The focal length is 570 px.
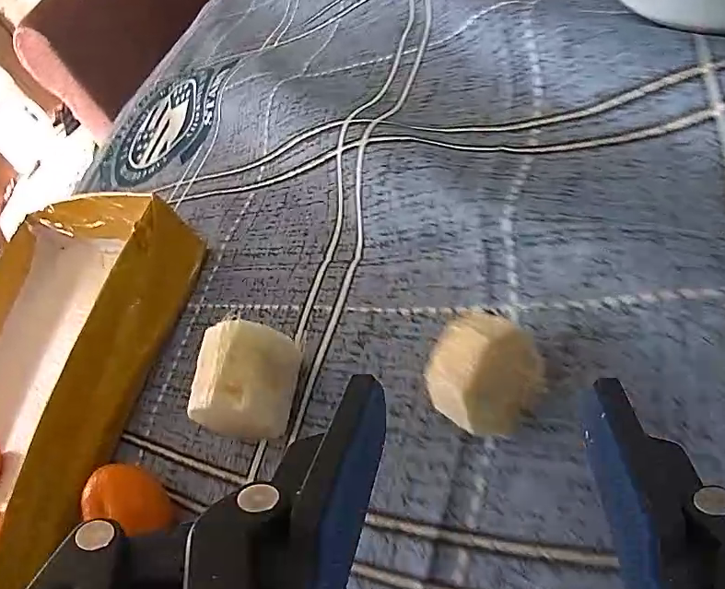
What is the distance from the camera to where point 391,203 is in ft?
0.669

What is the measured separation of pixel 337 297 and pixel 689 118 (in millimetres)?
139

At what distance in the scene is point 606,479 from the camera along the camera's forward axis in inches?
3.53

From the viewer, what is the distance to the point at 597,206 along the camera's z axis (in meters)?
0.158

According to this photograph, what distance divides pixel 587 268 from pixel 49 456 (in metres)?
0.222

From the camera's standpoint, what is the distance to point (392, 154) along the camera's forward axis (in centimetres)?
21.2

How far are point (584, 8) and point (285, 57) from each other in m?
0.213

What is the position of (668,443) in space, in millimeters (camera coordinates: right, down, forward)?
(50, 27, 84)

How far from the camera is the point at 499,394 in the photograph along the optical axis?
13.8cm

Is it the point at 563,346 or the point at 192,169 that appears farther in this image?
the point at 192,169

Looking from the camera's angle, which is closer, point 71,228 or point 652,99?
point 652,99

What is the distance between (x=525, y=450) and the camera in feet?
0.463

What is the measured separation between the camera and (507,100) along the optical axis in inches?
8.46

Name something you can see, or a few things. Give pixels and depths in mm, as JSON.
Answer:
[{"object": "pale chunk", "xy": [485, 384], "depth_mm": 135}, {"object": "tray", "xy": [122, 318], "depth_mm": 238}]

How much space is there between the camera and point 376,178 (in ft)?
0.699

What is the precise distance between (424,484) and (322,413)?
46mm

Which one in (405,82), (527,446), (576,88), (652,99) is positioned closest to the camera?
(527,446)

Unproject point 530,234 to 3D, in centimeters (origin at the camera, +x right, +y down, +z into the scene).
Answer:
(4.9, -1.8, 16.2)
